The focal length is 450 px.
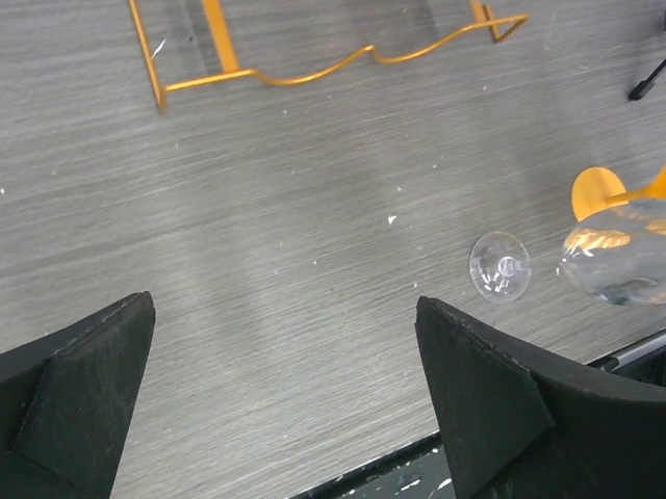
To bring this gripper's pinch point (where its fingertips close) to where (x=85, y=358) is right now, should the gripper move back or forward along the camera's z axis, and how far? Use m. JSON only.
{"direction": "back", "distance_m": 0.052}

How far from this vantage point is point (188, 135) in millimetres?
352

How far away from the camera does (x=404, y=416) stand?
0.391 m

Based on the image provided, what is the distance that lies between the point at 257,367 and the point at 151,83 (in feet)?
0.794

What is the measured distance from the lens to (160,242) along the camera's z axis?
13.23 inches

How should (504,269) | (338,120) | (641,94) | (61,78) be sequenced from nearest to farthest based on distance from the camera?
(61,78) < (338,120) < (504,269) < (641,94)

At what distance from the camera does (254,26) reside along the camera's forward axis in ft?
1.252

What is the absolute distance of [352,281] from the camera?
0.388 meters

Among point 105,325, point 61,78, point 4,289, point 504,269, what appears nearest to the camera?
point 105,325

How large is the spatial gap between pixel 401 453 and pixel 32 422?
0.368 meters

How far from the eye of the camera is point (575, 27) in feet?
1.673

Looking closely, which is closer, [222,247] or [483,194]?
[222,247]

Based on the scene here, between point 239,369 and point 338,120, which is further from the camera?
point 338,120

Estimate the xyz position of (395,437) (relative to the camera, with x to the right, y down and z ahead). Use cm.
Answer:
(5.3, 16.0, 38.7)

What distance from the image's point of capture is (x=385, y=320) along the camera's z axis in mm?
395

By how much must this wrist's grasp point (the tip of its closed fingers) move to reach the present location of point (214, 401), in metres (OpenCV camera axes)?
(-0.074, 0.098, 0.189)

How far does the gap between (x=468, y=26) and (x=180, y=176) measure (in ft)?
0.993

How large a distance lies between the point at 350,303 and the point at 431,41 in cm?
26.6

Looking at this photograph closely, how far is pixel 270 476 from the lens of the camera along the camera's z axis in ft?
1.136

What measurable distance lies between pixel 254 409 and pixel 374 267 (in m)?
0.154

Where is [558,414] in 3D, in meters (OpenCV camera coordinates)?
(0.036, 0.026, 0.075)

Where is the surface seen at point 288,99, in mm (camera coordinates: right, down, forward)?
(-39, -130, 385)

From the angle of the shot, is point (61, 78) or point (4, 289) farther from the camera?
point (61, 78)

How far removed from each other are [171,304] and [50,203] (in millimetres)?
116

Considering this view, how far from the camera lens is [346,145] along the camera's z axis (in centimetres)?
39.9

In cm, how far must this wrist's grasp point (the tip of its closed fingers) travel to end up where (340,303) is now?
23.7

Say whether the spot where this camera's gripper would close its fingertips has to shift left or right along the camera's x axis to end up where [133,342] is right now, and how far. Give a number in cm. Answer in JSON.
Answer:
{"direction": "left", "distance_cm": 4.1}
